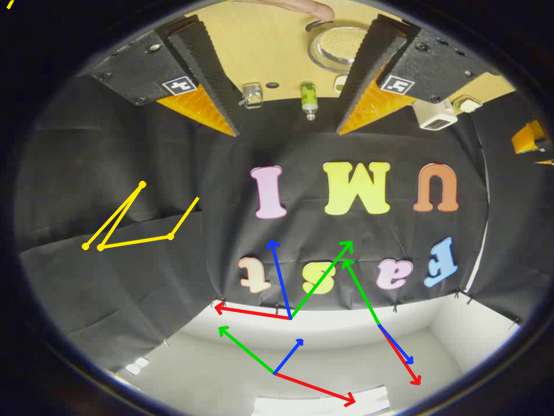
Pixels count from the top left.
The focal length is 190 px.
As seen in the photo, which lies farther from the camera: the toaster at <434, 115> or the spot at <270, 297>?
the spot at <270, 297>
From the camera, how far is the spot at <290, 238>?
101.2 centimetres
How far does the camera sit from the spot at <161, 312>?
67.2 centimetres
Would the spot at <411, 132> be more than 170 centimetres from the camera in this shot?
no
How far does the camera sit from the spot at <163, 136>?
69.2 centimetres
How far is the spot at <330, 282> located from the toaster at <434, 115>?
115.0 centimetres
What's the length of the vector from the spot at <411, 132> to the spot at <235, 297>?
162.1 centimetres
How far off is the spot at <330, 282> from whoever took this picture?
102.2 centimetres
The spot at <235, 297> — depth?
116.5 centimetres
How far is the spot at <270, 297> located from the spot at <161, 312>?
72.8 centimetres
